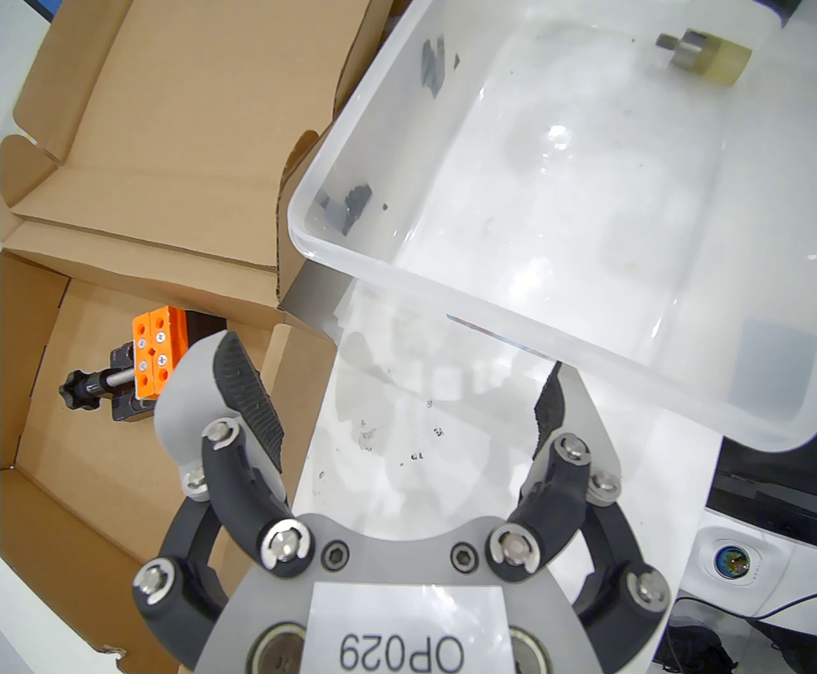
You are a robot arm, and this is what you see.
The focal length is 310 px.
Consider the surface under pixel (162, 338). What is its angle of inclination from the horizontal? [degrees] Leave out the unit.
3
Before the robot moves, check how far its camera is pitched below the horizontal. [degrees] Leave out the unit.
76
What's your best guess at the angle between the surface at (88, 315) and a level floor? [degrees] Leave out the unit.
2
